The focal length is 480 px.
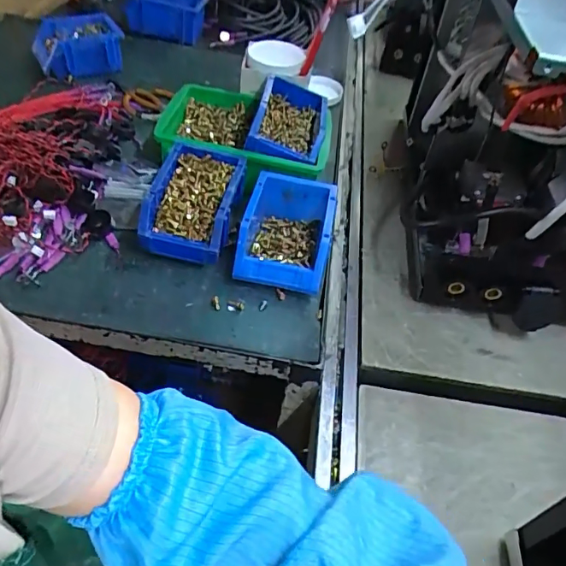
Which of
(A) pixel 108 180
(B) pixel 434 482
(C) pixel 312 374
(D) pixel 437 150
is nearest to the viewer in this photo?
(B) pixel 434 482

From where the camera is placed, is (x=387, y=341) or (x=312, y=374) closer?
(x=312, y=374)

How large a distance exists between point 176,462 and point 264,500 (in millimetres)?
58

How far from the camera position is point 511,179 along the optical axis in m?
0.718

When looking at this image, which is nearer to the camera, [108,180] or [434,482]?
[434,482]

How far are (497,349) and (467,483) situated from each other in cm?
18.9

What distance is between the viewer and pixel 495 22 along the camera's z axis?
2.148ft

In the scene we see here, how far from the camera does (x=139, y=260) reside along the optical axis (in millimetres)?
601

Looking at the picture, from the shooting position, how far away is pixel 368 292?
65.0 cm

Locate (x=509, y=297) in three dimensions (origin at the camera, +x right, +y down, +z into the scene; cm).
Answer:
(29.0, 1.9, 60.9)

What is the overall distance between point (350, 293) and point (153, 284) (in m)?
0.256

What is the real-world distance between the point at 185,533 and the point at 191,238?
390 millimetres

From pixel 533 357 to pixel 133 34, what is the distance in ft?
3.414

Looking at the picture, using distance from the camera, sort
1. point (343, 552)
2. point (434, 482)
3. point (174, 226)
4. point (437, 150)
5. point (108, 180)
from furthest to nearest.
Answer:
point (437, 150) → point (108, 180) → point (174, 226) → point (434, 482) → point (343, 552)

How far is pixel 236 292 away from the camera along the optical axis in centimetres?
58.8

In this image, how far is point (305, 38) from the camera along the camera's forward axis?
123.2 centimetres

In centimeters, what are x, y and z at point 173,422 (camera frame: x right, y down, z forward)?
(-6.3, 8.1, 27.6)

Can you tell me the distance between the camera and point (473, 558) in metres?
0.439

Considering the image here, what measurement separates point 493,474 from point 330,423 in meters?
0.173

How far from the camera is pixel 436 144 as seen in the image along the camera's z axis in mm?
726

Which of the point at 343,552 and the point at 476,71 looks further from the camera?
the point at 476,71

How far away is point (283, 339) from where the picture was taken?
1.801ft

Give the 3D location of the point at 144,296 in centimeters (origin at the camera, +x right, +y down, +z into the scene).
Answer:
(-16.4, 1.6, 56.8)
